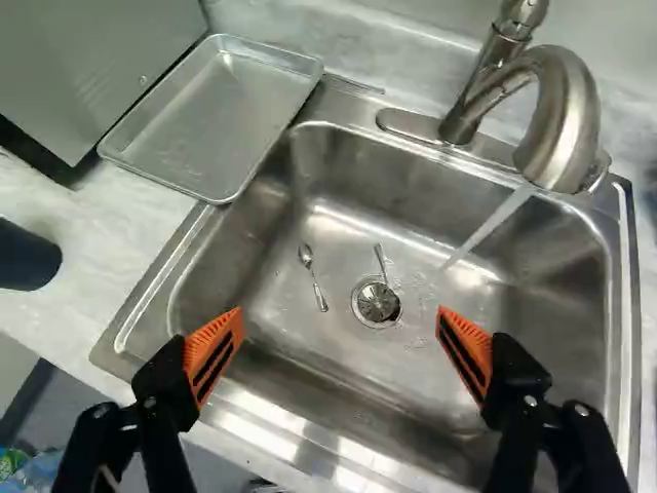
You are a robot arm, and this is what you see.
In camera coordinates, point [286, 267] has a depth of 0.543 m.
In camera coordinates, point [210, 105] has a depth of 0.420 m.
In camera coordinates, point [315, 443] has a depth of 0.266 m.
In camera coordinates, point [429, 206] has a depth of 0.488 m.
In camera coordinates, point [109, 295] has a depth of 0.309 m.
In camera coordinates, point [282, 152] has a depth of 0.406 m.
